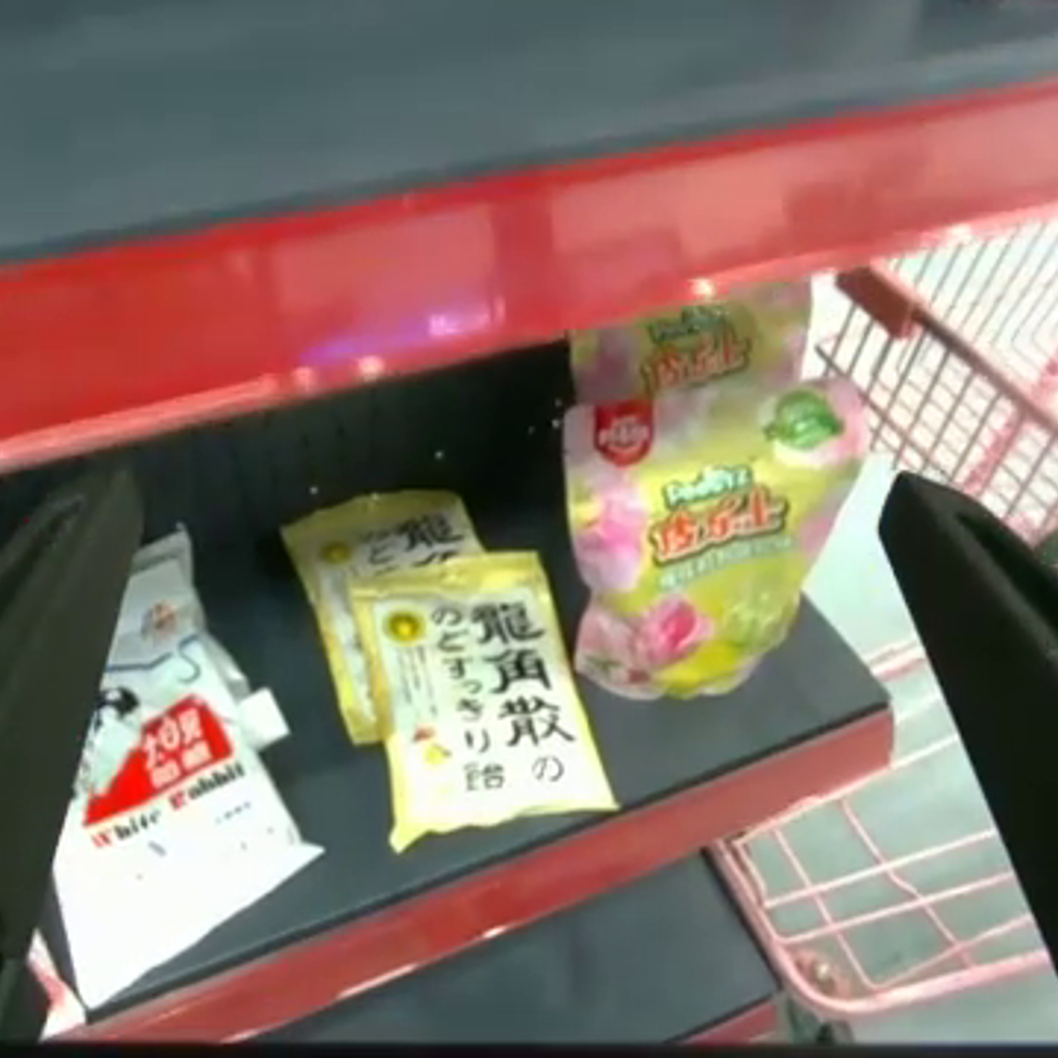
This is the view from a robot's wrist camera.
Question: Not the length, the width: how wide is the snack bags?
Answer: The snack bags are roughly 12.3 cm across.

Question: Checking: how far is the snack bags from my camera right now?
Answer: The image puts the snack bags at a depth of 59.5 cm.

